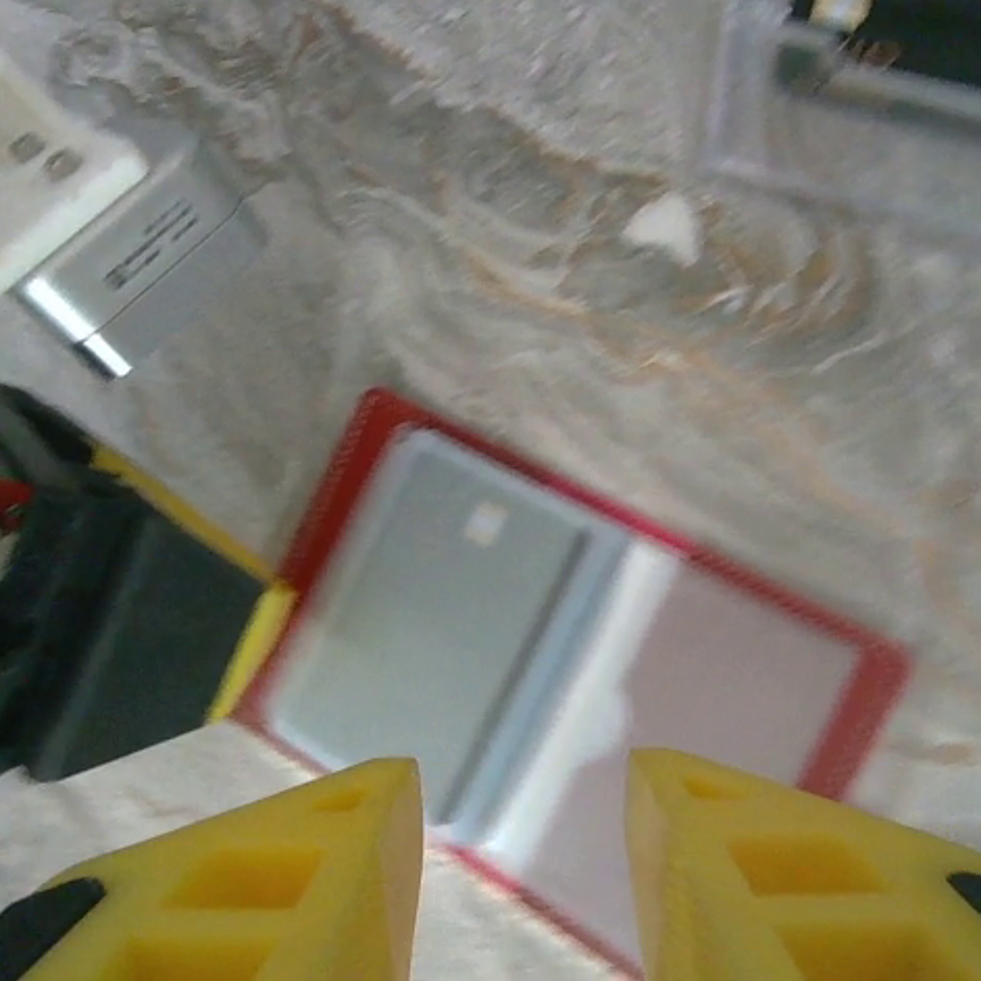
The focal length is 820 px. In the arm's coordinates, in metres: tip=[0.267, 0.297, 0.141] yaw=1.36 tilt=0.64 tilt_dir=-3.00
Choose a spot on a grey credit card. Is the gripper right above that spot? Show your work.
Grey credit card: pixel (459, 596)
Where the gripper would land: (641, 692)
Gap right in the picture ≈ -0.046 m
Gap up in the picture ≈ 0.026 m
Picture right, in the arm's axes = (cos(yaw), sin(yaw)) = (cos(1.36), sin(1.36)) = (0.209, 0.978)
Picture up, in the arm's axes = (-sin(yaw), cos(yaw)) = (-0.978, 0.209)
Move = gap right × picture right + gap up × picture up = -0.046 × (0.209, 0.978) + 0.026 × (-0.978, 0.209) = (-0.035, -0.040) m
Target = tip + move = (0.267, 0.297) + (-0.035, -0.040) = (0.232, 0.257) m
Distance to move = √((-0.035)² + (-0.040)²) = 0.053 m
Lined up (within 0.02 m)? 0.053 ≥ 0.02, so no
